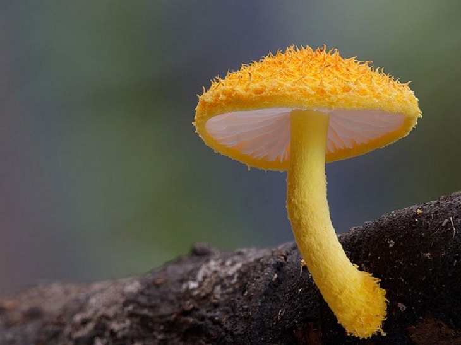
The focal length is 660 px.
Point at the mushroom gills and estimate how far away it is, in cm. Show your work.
Location: (275, 130)
Edge pixels: (209, 132), (400, 125)
Size in the image = √((400 − 209)² + (132 − 125)²) = 191 px
True size ≈ 2.3 cm
Depth = focal length × true size / size in the image = 660 × 2.3 / 191 = 7.9 cm
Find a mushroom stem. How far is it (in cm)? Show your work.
Location: (321, 233)
Edge pixels: (292, 111), (360, 337)
Size in the image = √((360 − 292)² + (337 − 111)²) = 236 px
True size ≈ 2.5 cm
Depth = focal length × true size / size in the image = 660 × 2.5 / 236 = 7.0 cm
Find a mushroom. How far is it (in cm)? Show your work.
Location: (302, 141)
Edge pixels: (282, 53), (368, 335)
Size in the image = √((368 − 282)² + (335 − 53)²) = 295 px
True size ≈ 3.1 cm
Depth = focal length × true size / size in the image = 660 × 3.1 / 295 = 6.9 cm
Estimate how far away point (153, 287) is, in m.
0.100
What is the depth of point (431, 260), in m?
0.067
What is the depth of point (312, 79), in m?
0.062
